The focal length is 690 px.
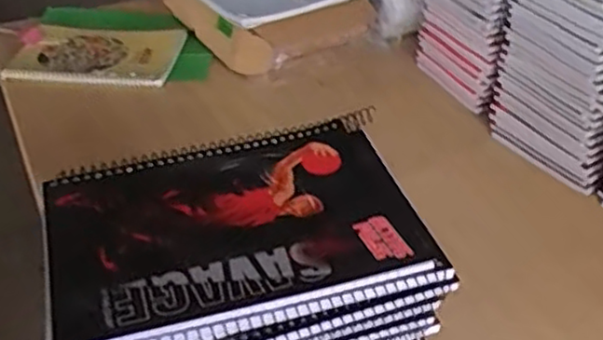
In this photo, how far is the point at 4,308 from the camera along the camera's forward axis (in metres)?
1.881

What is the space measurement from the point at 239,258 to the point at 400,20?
77.1cm

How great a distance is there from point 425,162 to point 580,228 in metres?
0.188

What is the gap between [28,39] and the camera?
3.587ft

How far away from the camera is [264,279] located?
372 millimetres

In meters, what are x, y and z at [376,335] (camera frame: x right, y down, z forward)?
(0.044, 0.095, 0.399)

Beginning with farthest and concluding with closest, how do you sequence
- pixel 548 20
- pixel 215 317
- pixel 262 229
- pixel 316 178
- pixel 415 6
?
pixel 415 6 > pixel 548 20 > pixel 316 178 > pixel 262 229 > pixel 215 317

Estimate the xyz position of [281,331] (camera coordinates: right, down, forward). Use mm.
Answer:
(-9, 84, 368)

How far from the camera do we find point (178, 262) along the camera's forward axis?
382 millimetres

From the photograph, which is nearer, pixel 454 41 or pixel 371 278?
pixel 371 278

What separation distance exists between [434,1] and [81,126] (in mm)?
545

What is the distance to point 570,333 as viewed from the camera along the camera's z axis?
0.629 m

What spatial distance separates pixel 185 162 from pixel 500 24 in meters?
0.520

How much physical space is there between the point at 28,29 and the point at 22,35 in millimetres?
17

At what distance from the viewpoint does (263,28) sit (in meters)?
0.973

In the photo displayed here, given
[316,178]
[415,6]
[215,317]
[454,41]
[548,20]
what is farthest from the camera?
[415,6]

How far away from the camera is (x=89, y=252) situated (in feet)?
1.269

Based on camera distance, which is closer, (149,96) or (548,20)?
(548,20)

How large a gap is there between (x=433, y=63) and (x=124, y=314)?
733 mm

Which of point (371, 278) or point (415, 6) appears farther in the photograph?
point (415, 6)

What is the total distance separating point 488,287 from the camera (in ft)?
2.187

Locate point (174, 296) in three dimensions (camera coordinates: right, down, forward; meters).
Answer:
(-0.063, 0.063, 0.360)

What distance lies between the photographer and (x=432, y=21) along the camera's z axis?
3.218ft
